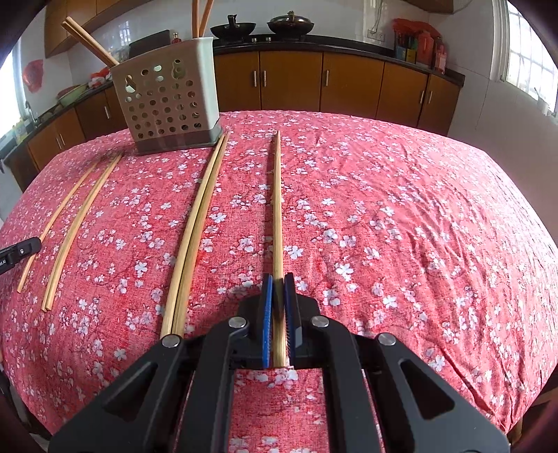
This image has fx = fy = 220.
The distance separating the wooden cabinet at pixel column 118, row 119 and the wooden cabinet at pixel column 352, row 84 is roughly 169.0 cm.
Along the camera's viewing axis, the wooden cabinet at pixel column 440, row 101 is 108.9 cm out.
